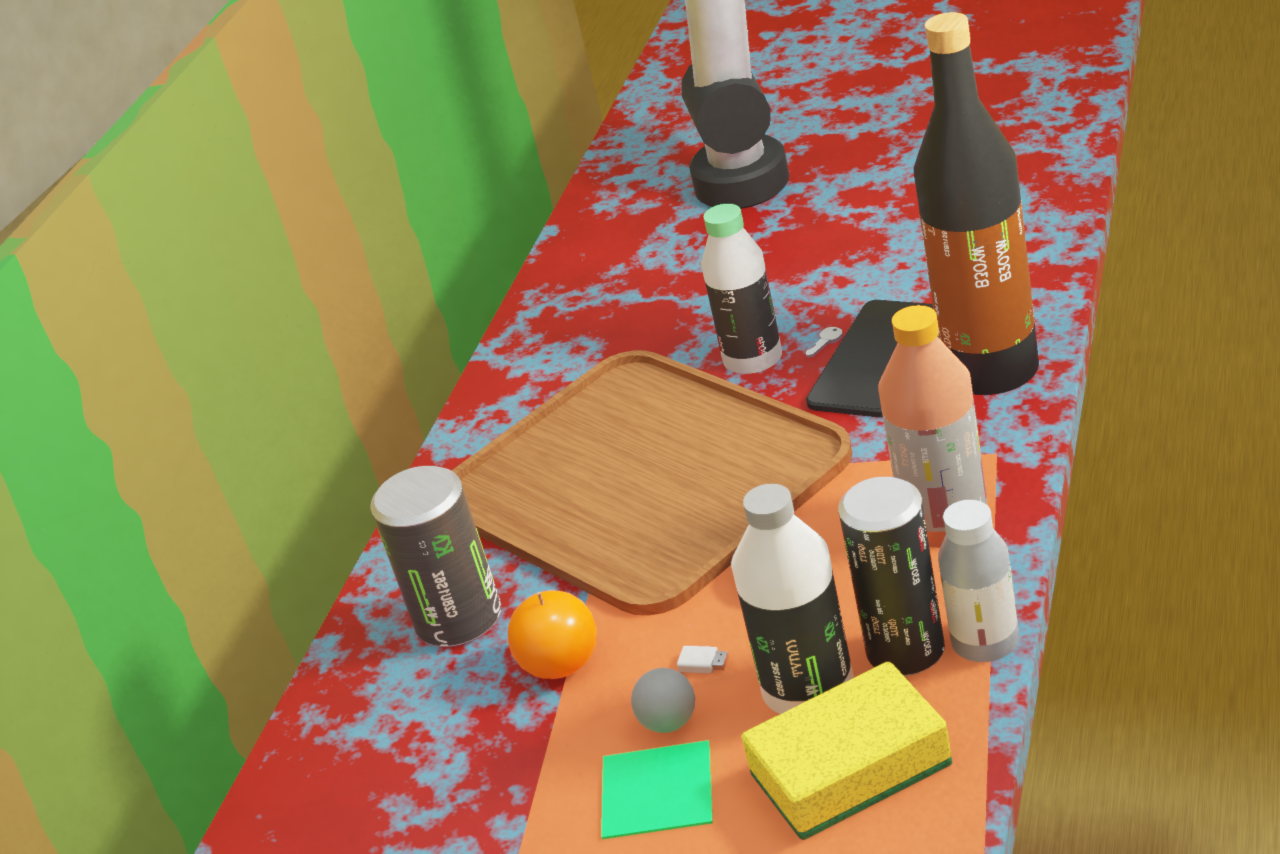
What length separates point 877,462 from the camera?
1.509 meters

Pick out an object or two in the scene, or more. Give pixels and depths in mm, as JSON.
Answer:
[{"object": "key", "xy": [825, 339], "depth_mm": 1652}, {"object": "bottle", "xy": [930, 419], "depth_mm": 1348}]

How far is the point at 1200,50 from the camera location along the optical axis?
349.8cm

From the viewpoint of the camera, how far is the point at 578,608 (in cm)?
136.8

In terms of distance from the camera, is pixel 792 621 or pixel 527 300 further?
pixel 527 300

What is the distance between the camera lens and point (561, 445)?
1608 millimetres

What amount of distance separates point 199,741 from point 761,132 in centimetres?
73.7

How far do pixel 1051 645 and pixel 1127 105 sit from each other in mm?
745

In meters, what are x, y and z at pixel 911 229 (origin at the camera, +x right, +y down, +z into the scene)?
(0.242, -0.176, 1.770)

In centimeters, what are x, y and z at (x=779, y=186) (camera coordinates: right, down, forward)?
(13.1, -22.6, 186.4)

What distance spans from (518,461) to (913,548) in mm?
443

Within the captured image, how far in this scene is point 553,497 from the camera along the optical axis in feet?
5.098

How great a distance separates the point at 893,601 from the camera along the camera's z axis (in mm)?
1274

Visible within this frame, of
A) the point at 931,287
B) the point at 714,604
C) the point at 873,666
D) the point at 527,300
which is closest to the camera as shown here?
the point at 873,666

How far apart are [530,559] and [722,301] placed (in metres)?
0.273

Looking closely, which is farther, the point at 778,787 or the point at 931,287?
the point at 931,287

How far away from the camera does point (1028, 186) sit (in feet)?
5.866

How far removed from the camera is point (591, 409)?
1.641 metres
